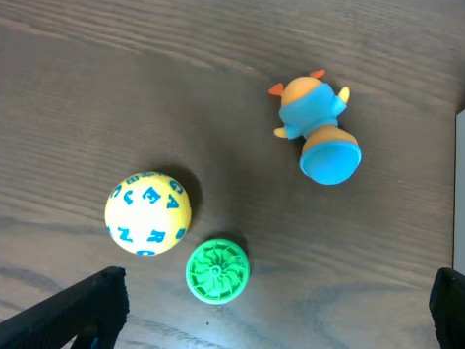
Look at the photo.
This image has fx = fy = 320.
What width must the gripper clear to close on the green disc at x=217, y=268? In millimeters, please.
roughly 52 millimeters
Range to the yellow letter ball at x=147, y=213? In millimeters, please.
232 millimeters from the camera.
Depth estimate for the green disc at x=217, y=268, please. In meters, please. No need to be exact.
Roughly 0.26 meters.
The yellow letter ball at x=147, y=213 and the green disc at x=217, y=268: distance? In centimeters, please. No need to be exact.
Around 7 centimeters.
